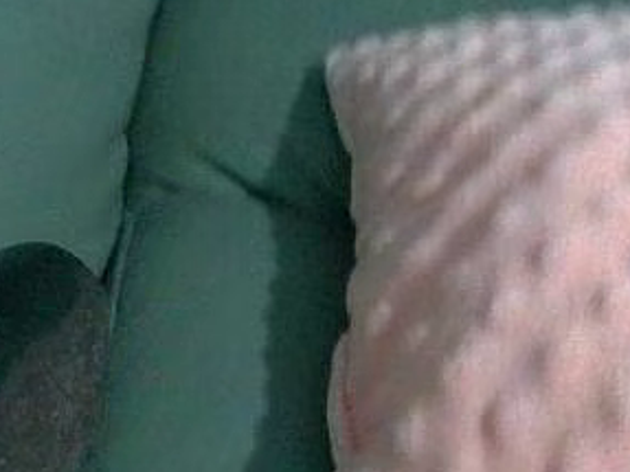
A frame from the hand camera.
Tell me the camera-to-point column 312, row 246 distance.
Approximately 13.3 inches
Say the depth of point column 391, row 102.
Approximately 11.9 inches
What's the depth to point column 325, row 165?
Approximately 14.1 inches
